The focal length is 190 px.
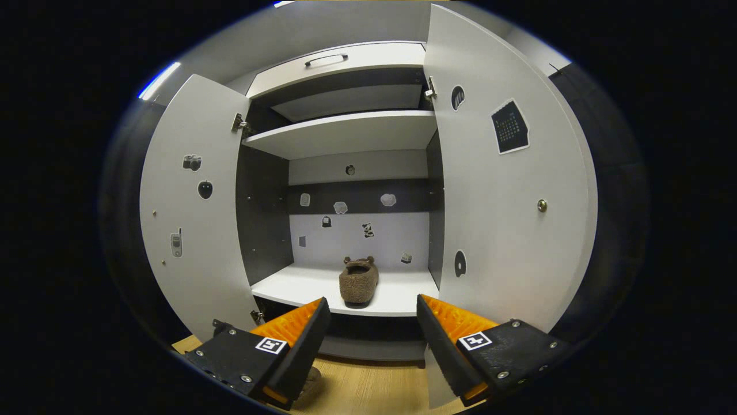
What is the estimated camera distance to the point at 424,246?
597 mm

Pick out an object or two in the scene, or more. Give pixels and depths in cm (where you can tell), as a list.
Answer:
- matching slipper (358, 280): 37.7 cm
- handle (326, 59)

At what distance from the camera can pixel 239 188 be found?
41.8cm

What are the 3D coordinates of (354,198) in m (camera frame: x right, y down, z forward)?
(-0.052, -0.053, 0.632)

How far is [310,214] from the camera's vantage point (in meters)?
0.661

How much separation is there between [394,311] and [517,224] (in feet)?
1.103

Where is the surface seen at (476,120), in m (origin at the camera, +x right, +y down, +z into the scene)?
(0.114, -0.111, 0.148)

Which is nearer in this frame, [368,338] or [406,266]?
[368,338]

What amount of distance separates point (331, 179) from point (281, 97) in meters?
0.381

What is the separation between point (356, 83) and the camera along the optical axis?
40.0 cm

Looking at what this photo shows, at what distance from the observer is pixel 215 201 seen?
33.4cm

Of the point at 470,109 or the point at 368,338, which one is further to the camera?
the point at 368,338

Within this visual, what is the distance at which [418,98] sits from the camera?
48.2 cm

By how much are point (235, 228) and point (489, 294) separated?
0.538 meters

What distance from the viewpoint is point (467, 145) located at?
188 mm

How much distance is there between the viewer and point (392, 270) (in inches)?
23.62

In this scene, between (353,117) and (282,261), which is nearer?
(353,117)

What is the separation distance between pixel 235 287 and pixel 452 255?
53.3cm
